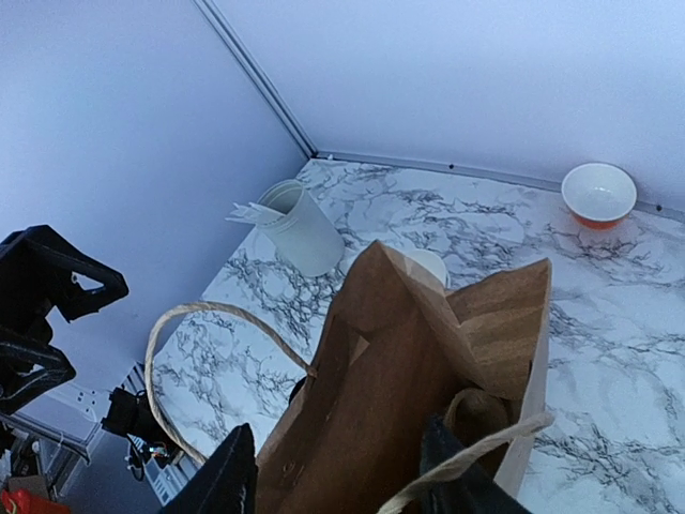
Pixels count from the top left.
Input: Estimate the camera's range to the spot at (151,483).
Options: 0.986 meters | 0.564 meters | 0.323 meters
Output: 0.564 meters
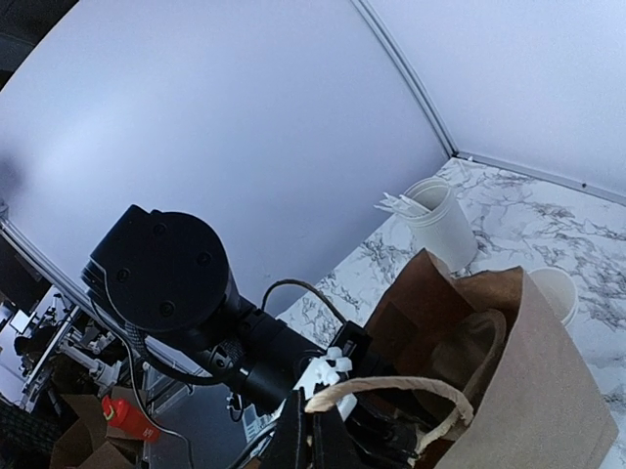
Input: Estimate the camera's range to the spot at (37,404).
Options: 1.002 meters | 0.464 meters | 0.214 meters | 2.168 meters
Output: 2.168 meters
